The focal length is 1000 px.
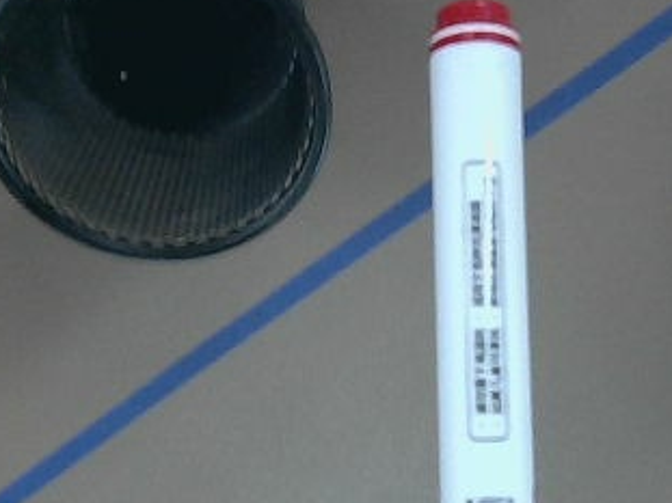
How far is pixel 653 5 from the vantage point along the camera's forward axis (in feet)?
1.21

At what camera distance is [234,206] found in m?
0.31

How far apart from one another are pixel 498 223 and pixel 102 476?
0.34m

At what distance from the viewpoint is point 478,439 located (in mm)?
149

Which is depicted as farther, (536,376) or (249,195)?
(536,376)

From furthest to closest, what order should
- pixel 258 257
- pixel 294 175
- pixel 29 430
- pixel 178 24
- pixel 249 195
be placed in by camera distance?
1. pixel 29 430
2. pixel 258 257
3. pixel 178 24
4. pixel 249 195
5. pixel 294 175

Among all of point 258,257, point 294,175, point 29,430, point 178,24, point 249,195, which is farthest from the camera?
point 29,430

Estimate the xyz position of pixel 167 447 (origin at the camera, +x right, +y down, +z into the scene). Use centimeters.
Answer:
(-7.3, 8.6, 44.5)

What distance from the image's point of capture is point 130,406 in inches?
17.14

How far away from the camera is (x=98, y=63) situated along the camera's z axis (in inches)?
14.61

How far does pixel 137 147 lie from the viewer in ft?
1.19

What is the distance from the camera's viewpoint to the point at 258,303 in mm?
417

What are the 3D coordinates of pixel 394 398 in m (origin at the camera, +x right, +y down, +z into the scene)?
(0.026, 0.065, 0.440)

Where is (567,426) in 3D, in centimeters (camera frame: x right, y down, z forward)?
(10.6, 8.0, 45.2)

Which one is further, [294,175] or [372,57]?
[372,57]

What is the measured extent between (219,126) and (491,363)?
0.25 metres

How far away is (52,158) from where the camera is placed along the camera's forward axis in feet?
1.03

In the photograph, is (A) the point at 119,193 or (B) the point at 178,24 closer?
(A) the point at 119,193

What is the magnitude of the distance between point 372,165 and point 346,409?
11.5 centimetres

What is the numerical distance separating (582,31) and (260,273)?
0.16 meters

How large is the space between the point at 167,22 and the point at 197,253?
10.7cm

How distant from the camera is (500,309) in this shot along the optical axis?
152 mm
